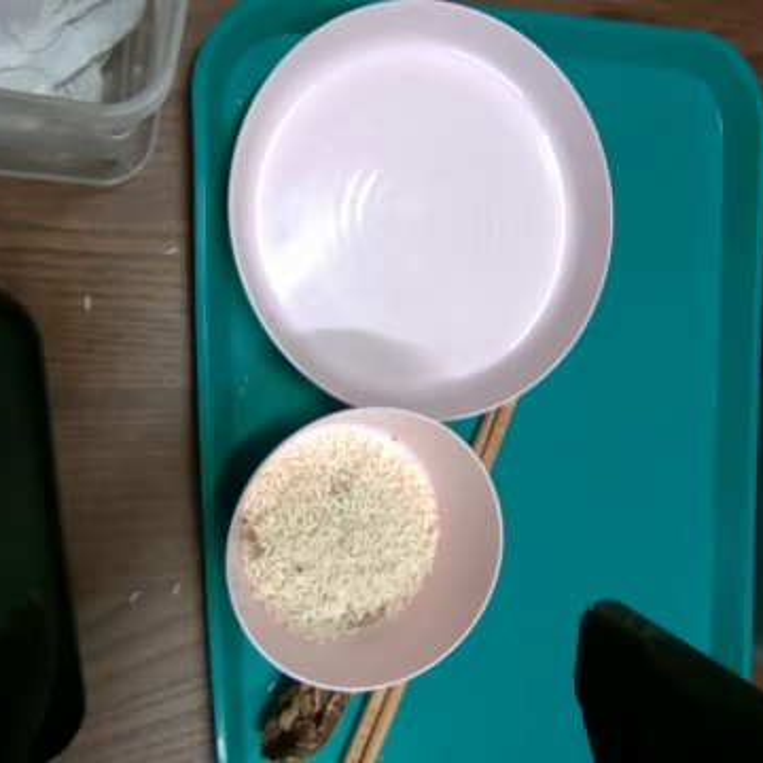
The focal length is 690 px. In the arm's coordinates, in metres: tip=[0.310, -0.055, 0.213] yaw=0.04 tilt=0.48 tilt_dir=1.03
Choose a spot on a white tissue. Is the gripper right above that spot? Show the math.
White tissue: pixel (26, 45)
Spot straight below the gripper: (178, 430)
Gap right in the image: about -0.057 m
Gap up in the image: about 0.145 m
Image right, in the arm's axes = (cos(yaw), sin(yaw)) = (cos(0.04), sin(0.04)) = (0.999, 0.040)
Image up, in the arm's axes = (-sin(yaw), cos(yaw)) = (-0.040, 0.999)
Move = gap right * image right + gap up * image up = -0.057 * (0.999, 0.040) + 0.145 * (-0.040, 0.999) = (-0.063, 0.143) m
Goal = tip + move = (0.310, -0.055) + (-0.063, 0.143) = (0.247, 0.088) m
Length of the move = sqrt((-0.063)^2 + 0.143^2) = 0.156 m
Lined up (within 0.02 m)? 0.156 >= 0.02, so no
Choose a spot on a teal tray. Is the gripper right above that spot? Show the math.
Teal tray: pixel (624, 469)
Spot straight below the gripper: (178, 430)
Gap right in the image: about 0.235 m
Gap up in the image: about -0.027 m
Image right, in the arm's axes = (cos(yaw), sin(yaw)) = (cos(0.04), sin(0.04)) = (0.999, 0.040)
Image up, in the arm's axes = (-sin(yaw), cos(yaw)) = (-0.040, 0.999)
Move = gap right * image right + gap up * image up = 0.235 * (0.999, 0.040) + (-0.027) * (-0.040, 0.999) = (0.236, -0.018) m
Goal = tip + move = (0.310, -0.055) + (0.236, -0.018) = (0.546, -0.073) m
Length of the move = sqrt(0.236^2 + (-0.018)^2) = 0.237 m
Lined up (within 0.02 m)? 0.237 >= 0.02, so no
